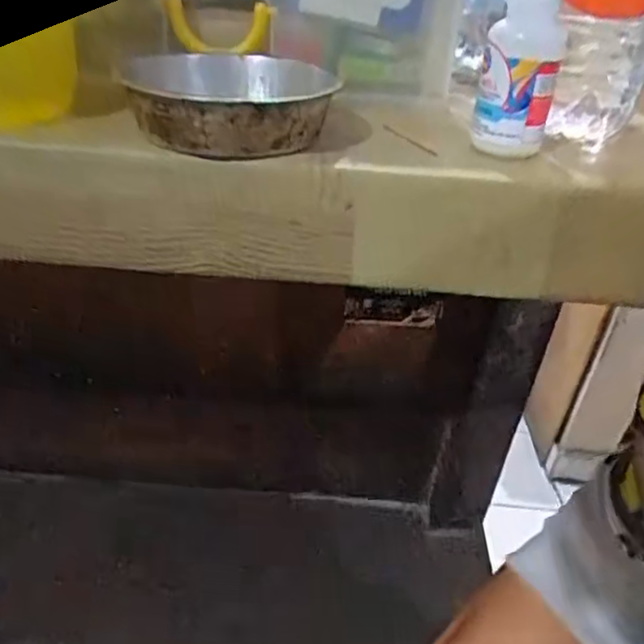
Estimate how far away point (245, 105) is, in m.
0.30
